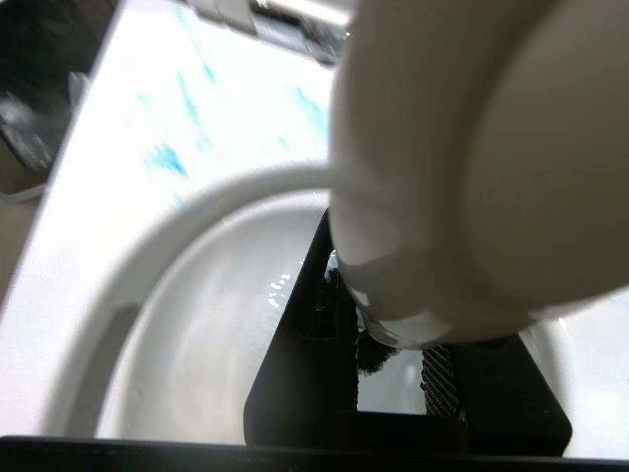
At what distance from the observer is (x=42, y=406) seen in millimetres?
251

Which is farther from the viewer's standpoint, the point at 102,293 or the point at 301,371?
the point at 102,293

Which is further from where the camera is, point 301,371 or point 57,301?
point 57,301

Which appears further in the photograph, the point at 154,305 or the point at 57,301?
the point at 154,305

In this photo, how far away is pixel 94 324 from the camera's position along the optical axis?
261 millimetres

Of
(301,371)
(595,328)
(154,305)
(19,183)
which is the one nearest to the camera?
(301,371)

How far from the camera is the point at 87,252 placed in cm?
25.8

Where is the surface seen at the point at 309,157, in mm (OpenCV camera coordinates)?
(-2, -46, 247)

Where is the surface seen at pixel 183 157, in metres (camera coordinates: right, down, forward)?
(-0.075, -0.046, 0.254)

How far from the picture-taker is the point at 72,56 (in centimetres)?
51.1

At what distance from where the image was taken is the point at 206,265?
322 mm

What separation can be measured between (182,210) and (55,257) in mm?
78

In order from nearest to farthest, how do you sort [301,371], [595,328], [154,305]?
[301,371] → [595,328] → [154,305]

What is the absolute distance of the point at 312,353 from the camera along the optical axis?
81mm

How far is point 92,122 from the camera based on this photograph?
0.854ft

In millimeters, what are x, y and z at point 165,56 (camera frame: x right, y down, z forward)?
(-86, -105, 254)

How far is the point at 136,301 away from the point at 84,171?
8.8 centimetres

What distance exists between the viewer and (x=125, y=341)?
0.295m

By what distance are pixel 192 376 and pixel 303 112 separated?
235 millimetres

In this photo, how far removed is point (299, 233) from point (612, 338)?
8.69 inches

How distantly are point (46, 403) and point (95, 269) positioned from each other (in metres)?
0.080

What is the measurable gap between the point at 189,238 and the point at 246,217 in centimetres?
4.3

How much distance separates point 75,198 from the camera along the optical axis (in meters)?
0.260
